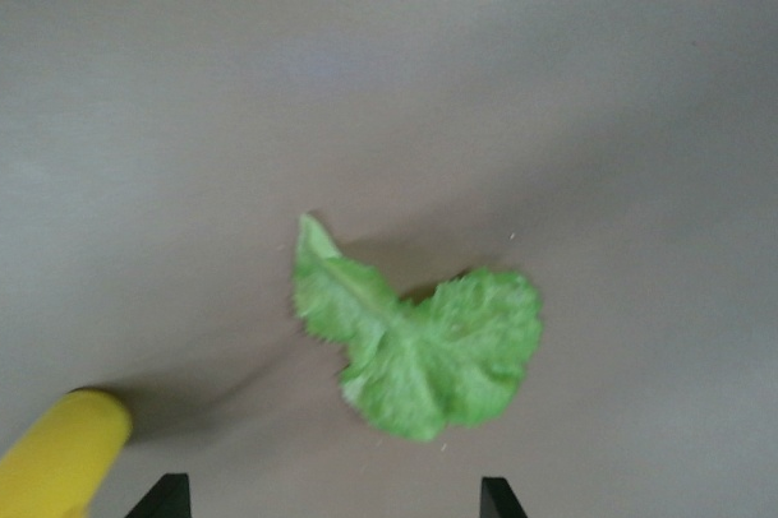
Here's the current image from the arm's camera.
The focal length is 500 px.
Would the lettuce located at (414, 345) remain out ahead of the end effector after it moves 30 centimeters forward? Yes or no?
no
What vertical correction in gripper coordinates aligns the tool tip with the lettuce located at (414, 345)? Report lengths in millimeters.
up by 23 millimeters
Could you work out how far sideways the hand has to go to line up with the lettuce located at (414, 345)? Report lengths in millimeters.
right by 37 millimeters
